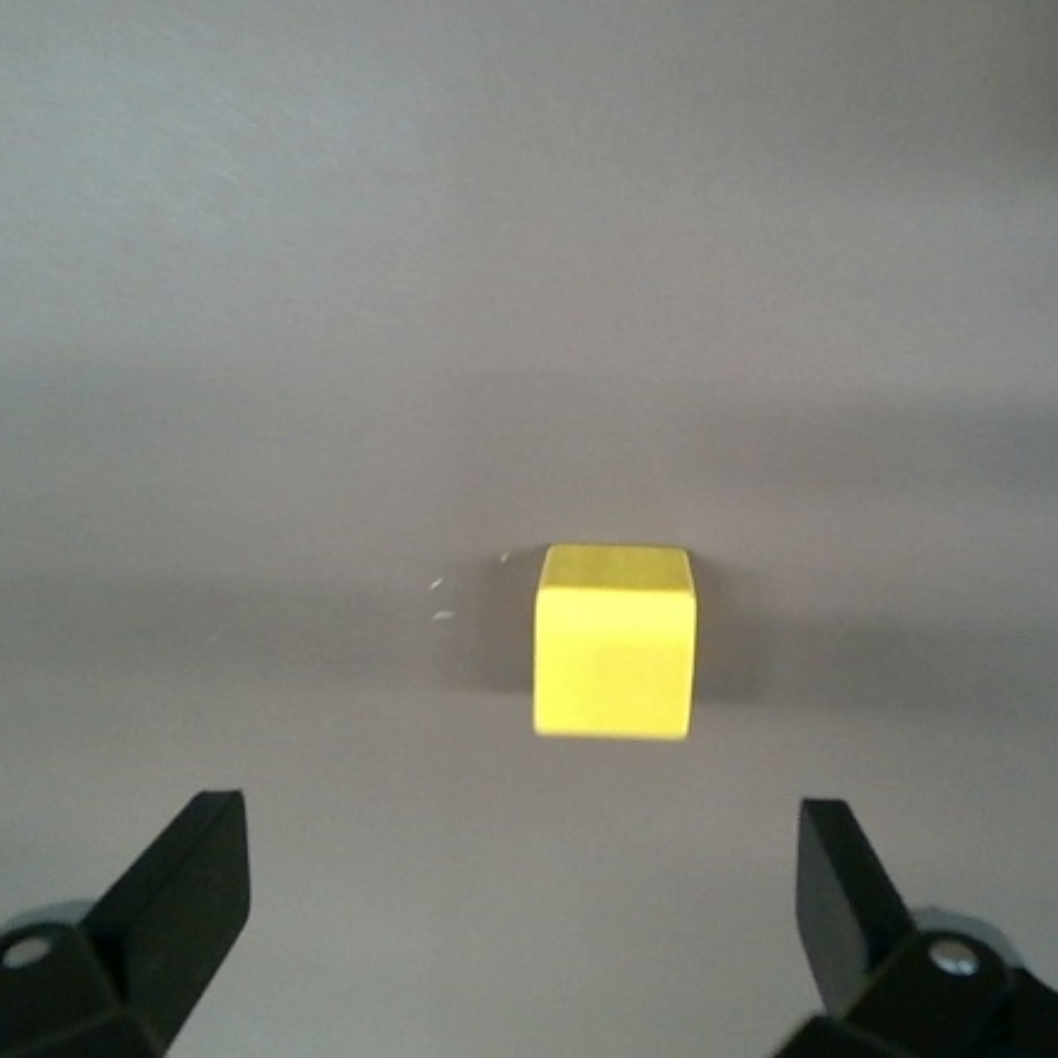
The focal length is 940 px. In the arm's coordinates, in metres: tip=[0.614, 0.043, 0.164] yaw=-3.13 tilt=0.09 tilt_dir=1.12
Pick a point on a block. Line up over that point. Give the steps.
Block: pixel (615, 644)
Going straight down, the gripper lands at: (569, 596)
Gap right in the image ≈ 0.014 m
Gap up in the image ≈ -0.014 m
Image right, in the arm's axes = (cos(yaw), sin(yaw)) = (cos(-3.13), sin(-3.13)) = (-1.000, -0.012)
Image up, in the arm's axes = (-sin(yaw), cos(yaw)) = (0.012, -1.000)
Move = gap right · image right + gap up · image up = 0.014 · (-1.000, -0.012) + (-0.014) · (0.012, -1.000) = (-0.014, 0.014) m
New position = tip + move = (0.614, 0.043) + (-0.014, 0.014) = (0.600, 0.057) m
Distance to move = √((-0.014)² + 0.014²) = 0.01980 m
Lined up before moving (within 0.02 m)? 0.01980 < 0.02, so yes
